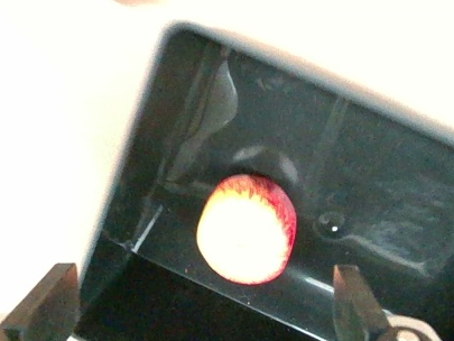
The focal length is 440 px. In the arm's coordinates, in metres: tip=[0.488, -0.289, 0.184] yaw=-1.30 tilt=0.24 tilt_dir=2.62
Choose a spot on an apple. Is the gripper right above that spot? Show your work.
Apple: at (248, 220)
Going straight down, the gripper lands at: (260, 141)
Error right in the picture ≈ -0.002 m
Error up in the picture ≈ -0.038 m
Picture right, in the arm's axes = (cos(yaw), sin(yaw)) = (cos(-1.30), sin(-1.30)) = (0.267, -0.964)
Picture up, in the arm's axes = (-sin(yaw), cos(yaw)) = (0.964, 0.267)
Move = error right · picture right + error up · picture up = -0.002 · (0.267, -0.964) + (-0.038) · (0.964, 0.267) = (-0.037, -0.008) m
Goal = tip + move = (0.488, -0.289) + (-0.037, -0.008) = (0.451, -0.297) m
Length of the move = √((-0.037)² + (-0.008)²) = 0.038 m
Lined up (within 0.02 m)? 0.038 ≥ 0.02, so no
